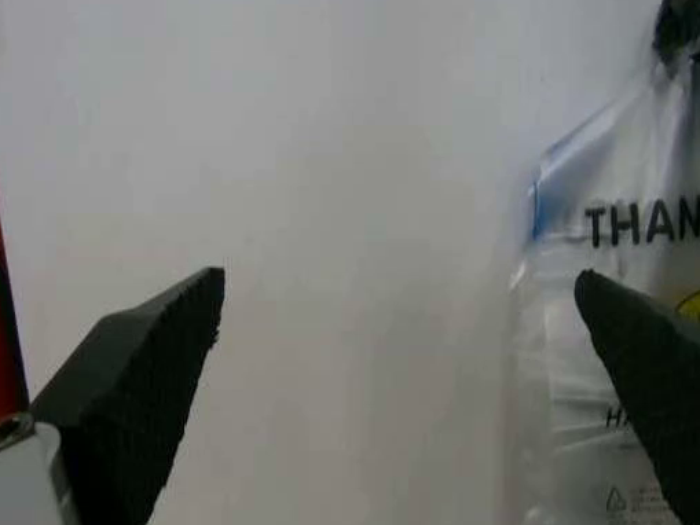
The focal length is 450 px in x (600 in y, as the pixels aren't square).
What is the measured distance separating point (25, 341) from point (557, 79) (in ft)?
2.317

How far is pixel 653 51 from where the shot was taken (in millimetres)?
433

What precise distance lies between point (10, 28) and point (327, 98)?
0.386m

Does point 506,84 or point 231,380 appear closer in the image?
point 506,84

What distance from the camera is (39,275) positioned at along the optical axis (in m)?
0.588

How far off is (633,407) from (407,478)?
1.606ft

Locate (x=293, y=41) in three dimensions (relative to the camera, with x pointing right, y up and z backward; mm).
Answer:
(-61, 180, -494)

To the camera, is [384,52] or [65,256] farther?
[65,256]

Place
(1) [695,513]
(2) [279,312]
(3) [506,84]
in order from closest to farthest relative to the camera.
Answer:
(1) [695,513], (3) [506,84], (2) [279,312]

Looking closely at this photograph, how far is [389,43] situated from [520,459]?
35.5 centimetres

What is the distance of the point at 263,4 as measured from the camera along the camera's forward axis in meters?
0.493

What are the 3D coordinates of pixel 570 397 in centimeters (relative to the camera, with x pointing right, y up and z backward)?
(21.8, -10.1, -43.2)

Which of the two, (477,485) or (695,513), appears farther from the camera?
(477,485)

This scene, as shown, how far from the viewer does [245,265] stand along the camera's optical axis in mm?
542

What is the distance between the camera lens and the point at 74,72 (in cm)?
53.6

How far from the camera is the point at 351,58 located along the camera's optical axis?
487 millimetres

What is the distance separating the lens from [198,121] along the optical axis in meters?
0.523

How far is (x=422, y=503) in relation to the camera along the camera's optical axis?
21.87 inches

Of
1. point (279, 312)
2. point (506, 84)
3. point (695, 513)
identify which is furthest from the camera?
point (279, 312)

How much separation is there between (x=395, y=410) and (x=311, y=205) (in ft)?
0.693

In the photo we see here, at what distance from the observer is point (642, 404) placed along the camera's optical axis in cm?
9.6

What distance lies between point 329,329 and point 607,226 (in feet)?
1.013

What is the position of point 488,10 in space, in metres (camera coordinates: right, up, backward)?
(0.143, 0.194, -0.460)
